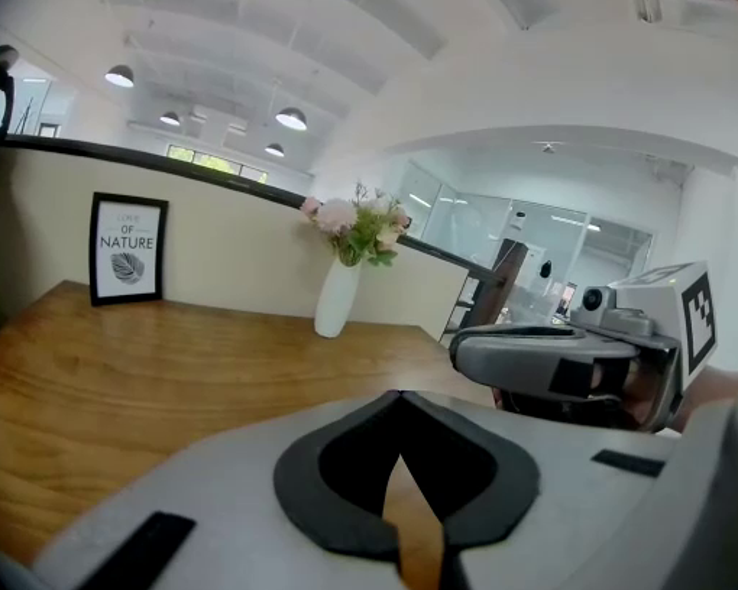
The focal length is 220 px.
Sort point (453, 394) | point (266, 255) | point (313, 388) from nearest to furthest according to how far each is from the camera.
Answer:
point (313, 388) < point (453, 394) < point (266, 255)

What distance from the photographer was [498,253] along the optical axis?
1.302 m

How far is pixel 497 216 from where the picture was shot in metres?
3.118

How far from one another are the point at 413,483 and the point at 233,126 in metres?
6.725

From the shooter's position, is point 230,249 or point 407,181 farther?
point 407,181

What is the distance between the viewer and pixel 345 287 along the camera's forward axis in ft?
1.545

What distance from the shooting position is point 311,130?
4.264 m

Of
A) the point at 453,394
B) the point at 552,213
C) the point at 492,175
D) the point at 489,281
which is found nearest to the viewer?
the point at 453,394

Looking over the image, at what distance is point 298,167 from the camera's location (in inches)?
200.85

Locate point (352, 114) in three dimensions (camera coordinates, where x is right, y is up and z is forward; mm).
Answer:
(-454, 3751, 3762)

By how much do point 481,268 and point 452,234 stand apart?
313.2 cm

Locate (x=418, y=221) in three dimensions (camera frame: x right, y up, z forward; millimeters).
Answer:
(904, 1355, 3806)

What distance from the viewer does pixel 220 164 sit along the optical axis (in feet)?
14.366

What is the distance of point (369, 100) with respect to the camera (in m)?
3.225

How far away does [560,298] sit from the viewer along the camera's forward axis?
2.268 metres

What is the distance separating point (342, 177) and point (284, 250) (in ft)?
13.655

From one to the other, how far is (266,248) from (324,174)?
510.0 centimetres

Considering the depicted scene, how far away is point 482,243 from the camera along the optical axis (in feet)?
10.887

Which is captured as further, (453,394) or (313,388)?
(453,394)

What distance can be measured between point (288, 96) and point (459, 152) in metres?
3.666

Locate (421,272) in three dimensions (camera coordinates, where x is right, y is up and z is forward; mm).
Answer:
(180, 77, 725)

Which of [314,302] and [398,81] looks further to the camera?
[398,81]

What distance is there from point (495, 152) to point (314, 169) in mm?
4177
